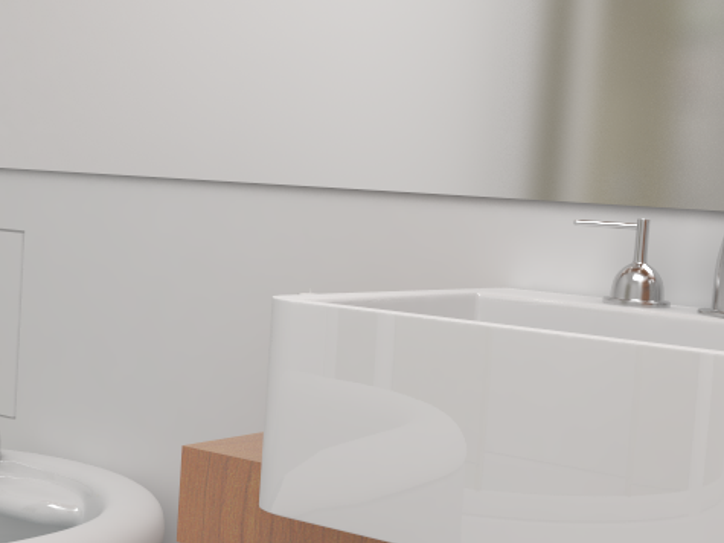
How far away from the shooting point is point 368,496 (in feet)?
4.25

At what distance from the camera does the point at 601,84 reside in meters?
1.74

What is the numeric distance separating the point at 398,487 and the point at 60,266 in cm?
117

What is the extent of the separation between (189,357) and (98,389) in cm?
21

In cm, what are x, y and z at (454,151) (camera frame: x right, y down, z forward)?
(13, -16, 186)

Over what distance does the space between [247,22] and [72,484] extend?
2.53 feet

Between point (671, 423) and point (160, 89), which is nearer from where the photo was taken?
point (671, 423)

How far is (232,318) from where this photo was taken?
2081mm

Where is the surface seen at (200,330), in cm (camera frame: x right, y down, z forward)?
(-25, 9, 212)

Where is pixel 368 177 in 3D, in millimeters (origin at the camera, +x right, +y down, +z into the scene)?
(8, -133, 1933)

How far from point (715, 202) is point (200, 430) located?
2.90ft

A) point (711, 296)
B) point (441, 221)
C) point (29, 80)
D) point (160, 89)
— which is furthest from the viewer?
point (29, 80)

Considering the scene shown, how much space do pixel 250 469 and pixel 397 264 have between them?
434mm

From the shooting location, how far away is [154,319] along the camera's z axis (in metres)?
2.17

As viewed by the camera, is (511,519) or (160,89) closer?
(511,519)

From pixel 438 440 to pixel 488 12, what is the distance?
0.77 meters

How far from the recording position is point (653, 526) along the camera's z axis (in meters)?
1.14

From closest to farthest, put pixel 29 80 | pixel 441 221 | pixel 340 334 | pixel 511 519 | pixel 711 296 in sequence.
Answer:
1. pixel 511 519
2. pixel 340 334
3. pixel 711 296
4. pixel 441 221
5. pixel 29 80

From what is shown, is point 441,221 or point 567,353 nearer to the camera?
point 567,353

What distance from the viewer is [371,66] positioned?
1.93 m

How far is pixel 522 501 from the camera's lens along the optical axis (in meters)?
1.20

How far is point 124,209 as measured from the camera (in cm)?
220

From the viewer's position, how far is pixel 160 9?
215 centimetres
